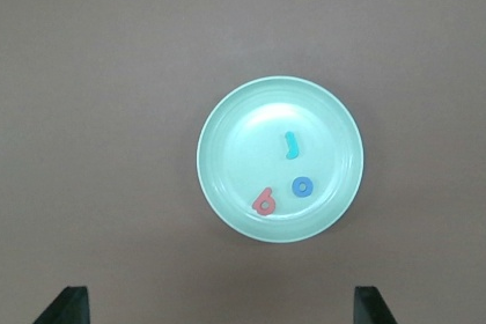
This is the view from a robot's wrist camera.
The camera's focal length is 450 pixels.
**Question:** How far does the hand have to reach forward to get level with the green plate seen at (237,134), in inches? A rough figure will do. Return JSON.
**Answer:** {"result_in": 15}

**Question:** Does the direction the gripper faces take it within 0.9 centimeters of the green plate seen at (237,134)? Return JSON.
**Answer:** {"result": false}

